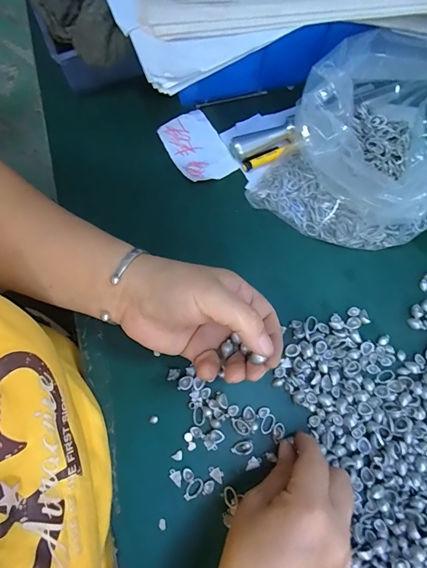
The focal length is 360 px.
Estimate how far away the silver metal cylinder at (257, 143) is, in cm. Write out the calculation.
Opposite edges: (231, 153), (294, 125)
Real size ≈ 6.5 cm
Apparent size = √((294 - 231)² + (153 - 125)²) = 69 px
Distance from the camera = focal length × real size / apparent size = 360 × 6.5 / 69 = 33.9 cm
